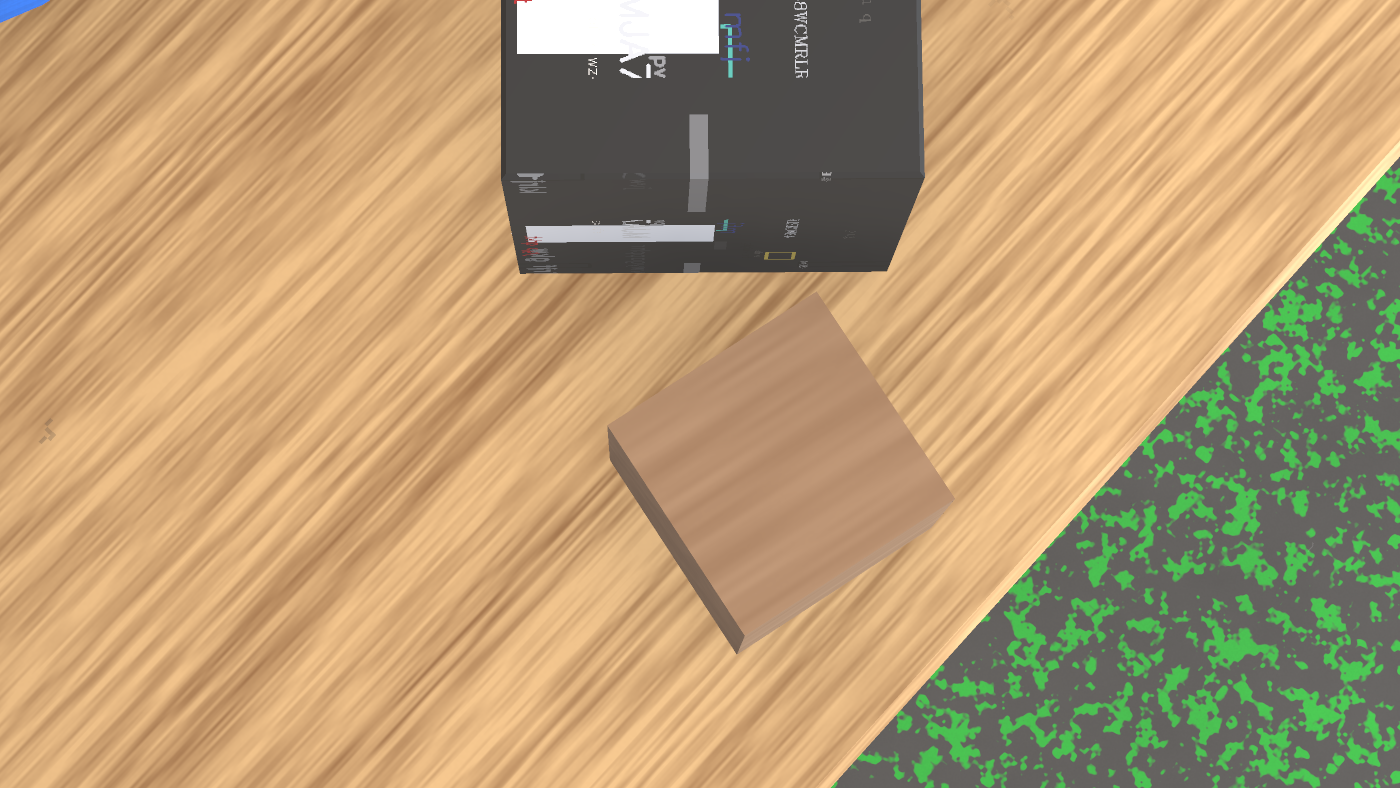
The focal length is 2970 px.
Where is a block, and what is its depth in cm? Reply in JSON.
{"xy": [777, 472], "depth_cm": 48.4}
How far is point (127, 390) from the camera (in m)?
0.526
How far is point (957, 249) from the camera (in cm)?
53.3
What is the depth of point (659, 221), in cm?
48.9
